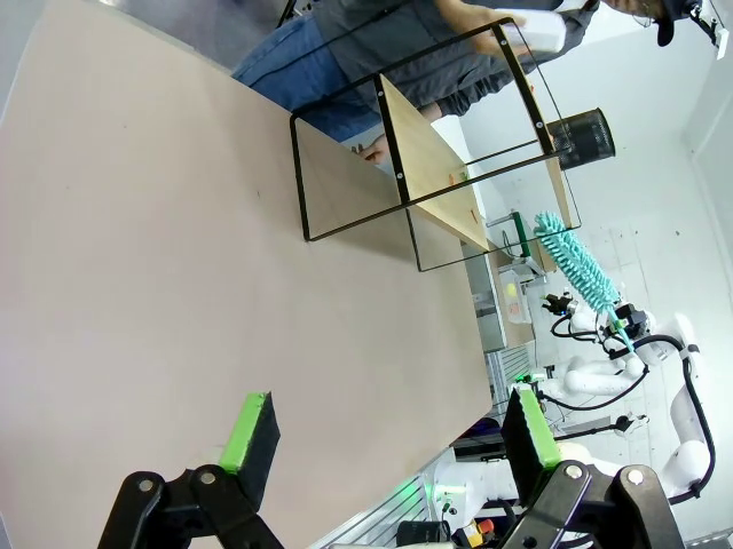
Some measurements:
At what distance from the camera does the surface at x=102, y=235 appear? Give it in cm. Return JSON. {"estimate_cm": 30.2}
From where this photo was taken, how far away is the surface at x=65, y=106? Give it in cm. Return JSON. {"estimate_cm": 28.0}
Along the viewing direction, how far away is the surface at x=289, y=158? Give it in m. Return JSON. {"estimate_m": 0.575}
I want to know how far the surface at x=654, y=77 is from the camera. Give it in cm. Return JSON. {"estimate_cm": 201.3}
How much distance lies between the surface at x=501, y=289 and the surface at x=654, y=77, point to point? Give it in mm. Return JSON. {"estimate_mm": 1814}
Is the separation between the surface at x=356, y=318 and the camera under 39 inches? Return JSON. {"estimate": true}
